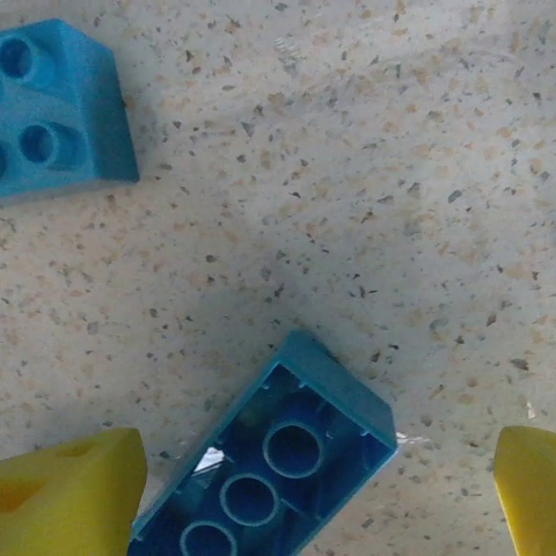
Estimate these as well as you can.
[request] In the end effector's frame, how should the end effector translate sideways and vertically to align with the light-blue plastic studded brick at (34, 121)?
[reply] left: 0.056 m, then up: 0.062 m
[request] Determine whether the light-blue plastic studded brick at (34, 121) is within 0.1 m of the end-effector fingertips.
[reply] yes
